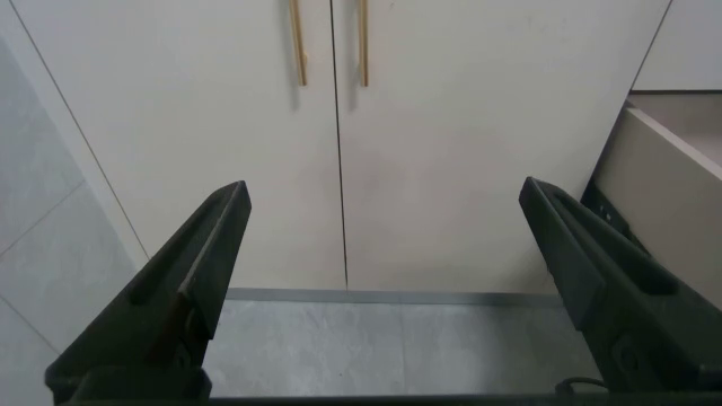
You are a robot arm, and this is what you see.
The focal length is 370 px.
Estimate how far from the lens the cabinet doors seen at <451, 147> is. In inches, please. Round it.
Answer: 22 inches from the camera.
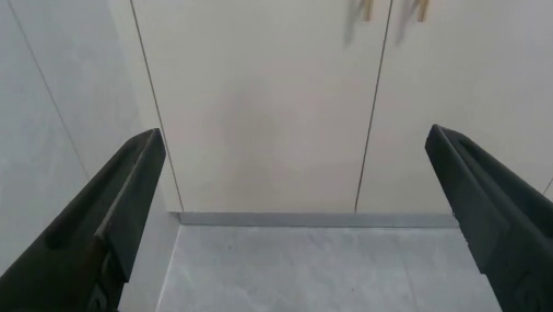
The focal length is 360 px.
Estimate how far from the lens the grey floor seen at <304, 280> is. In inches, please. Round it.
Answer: 32 inches from the camera.
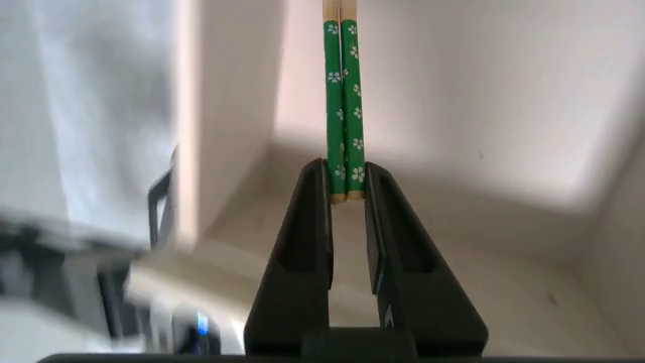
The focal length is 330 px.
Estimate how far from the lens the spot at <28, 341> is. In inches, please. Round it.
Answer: 47 inches from the camera.
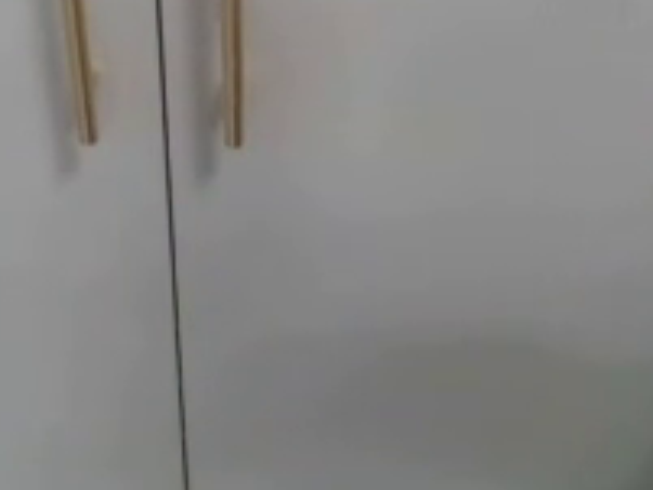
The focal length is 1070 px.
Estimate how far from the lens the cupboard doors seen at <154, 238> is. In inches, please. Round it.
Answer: 26 inches from the camera.
